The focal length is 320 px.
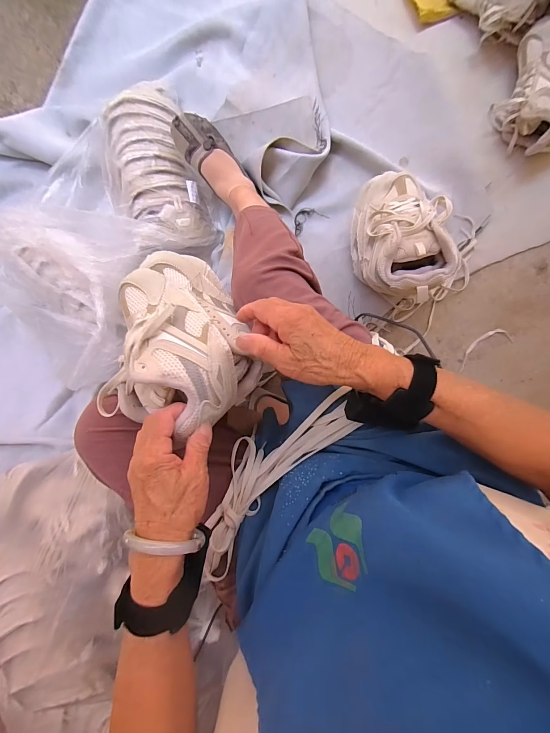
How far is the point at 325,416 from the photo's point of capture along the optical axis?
0.386 m

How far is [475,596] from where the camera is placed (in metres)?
0.177

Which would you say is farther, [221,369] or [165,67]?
[165,67]

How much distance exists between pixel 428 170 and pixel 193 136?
1.643ft

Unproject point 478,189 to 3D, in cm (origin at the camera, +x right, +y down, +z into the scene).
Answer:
(43.7, -38.0, 67.9)

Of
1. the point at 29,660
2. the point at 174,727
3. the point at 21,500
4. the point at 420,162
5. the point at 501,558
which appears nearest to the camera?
the point at 501,558

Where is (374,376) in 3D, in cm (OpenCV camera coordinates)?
(8.4, 0.8, 27.0)

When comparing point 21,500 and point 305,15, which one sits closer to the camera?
point 21,500

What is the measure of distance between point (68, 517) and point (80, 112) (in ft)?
2.860

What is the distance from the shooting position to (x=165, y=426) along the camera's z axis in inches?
11.40

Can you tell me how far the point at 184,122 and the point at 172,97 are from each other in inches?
6.50

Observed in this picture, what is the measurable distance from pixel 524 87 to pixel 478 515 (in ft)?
2.715

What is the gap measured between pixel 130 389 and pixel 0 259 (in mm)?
530

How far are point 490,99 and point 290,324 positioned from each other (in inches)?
31.41

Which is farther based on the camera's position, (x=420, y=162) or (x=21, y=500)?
(x=420, y=162)

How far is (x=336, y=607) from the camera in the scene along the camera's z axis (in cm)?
24.5

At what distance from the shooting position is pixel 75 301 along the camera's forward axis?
63.2 centimetres

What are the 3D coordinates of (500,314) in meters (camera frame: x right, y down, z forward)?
(0.501, -0.116, 0.705)

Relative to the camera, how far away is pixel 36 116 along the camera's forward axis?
71.4cm

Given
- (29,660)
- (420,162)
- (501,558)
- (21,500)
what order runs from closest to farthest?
(501,558)
(29,660)
(21,500)
(420,162)

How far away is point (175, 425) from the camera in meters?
0.295

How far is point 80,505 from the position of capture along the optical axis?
53.2cm

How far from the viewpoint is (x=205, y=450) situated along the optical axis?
11.94 inches
